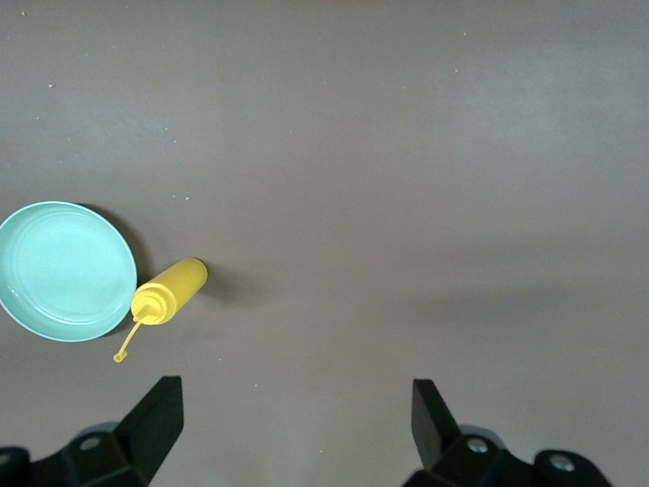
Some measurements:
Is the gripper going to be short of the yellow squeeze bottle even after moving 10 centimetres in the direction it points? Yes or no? yes
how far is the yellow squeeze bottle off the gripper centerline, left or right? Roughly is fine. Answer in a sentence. To be in line with the yellow squeeze bottle, the fingertips should slide 16 centimetres to the left.
